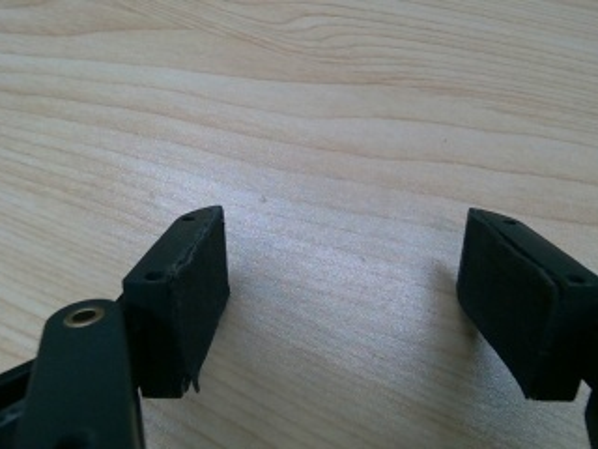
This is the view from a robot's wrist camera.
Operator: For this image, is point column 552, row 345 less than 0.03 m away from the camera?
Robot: no
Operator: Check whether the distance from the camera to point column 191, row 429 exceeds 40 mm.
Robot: yes
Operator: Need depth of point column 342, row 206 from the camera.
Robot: Estimated at 11.9 cm.
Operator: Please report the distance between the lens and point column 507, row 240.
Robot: That's 7.7 cm.
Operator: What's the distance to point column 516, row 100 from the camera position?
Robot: It's roughly 14.0 cm from the lens.
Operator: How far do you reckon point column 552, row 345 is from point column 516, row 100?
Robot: It comes to 10.3 cm.
